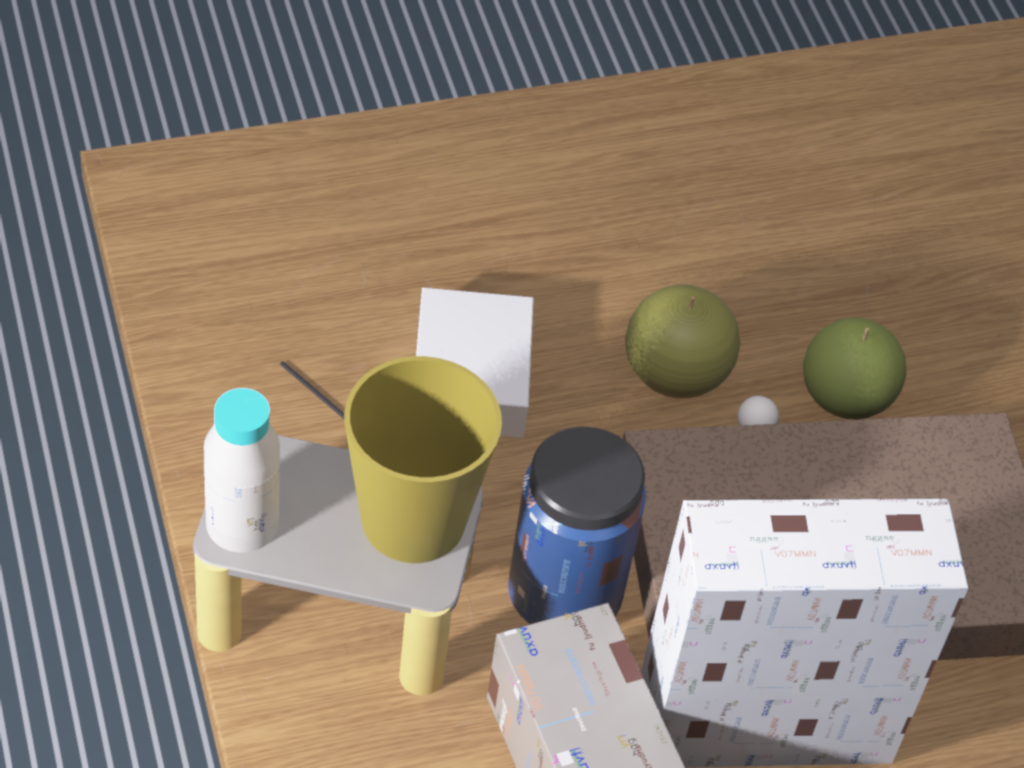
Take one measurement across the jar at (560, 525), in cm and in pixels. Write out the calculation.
Physical span: about 7.1 cm
Edge pixels: (518, 519), (637, 537)
Span in pixels = sqrt((637 - 518)^2 + (537 - 519)^2) = 120 px
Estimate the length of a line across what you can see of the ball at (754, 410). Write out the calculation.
Physical span: about 2.5 cm
Edge pixels: (738, 410), (777, 410)
Span in pixels = 777 - 738 = 39 px
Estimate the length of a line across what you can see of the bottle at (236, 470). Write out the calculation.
Physical span: about 4.1 cm
Edge pixels: (205, 470), (279, 470)
Span in pixels = 279 - 205 = 74 px
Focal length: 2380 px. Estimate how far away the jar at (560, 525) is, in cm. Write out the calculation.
Distance = focal length * physical span / span in pixels = 2380 * 7.1 / 120 = 140.8 cm
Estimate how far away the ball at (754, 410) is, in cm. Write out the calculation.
Distance = focal length * physical span / span in pixels = 2380 * 2.5 / 39 = 152.6 cm
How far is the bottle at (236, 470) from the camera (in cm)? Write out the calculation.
Distance = focal length * physical span / span in pixels = 2380 * 4.1 / 74 = 131.9 cm
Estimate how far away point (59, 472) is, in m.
2.423
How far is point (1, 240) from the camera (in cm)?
260.5
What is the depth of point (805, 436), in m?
1.531
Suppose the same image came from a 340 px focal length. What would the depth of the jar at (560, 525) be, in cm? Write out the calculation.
Distance = focal length * physical span / span in pixels = 340 * 7.1 / 120 = 20.1 cm
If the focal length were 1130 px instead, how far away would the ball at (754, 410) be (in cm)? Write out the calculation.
Distance = focal length * physical span / span in pixels = 1130 * 2.5 / 39 = 72.4 cm
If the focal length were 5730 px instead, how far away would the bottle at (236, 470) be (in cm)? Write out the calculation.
Distance = focal length * physical span / span in pixels = 5730 * 4.1 / 74 = 317.5 cm
